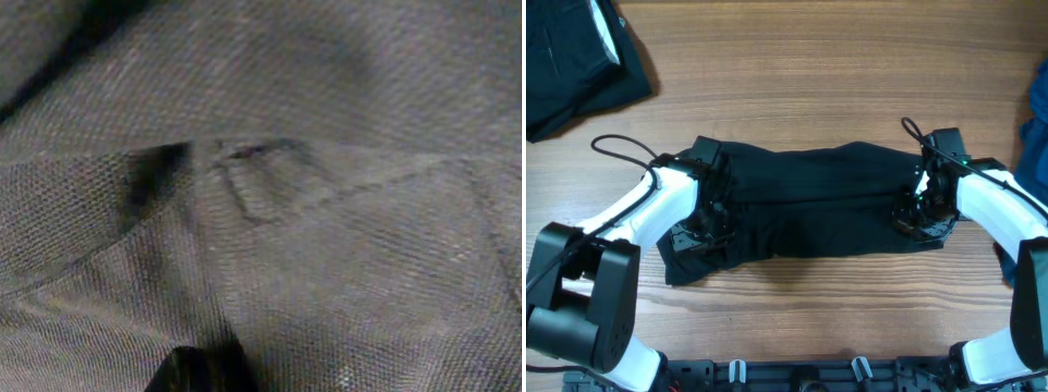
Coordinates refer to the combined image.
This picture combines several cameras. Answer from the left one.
The image puts the surface at (354, 362) at a depth of 8 cm.
The image puts the black cloth at (322, 132) at a depth of 7 cm.
The image puts the surface at (35, 325) at a depth of 9 cm.
The image puts the surface at (142, 297) at a depth of 8 cm.
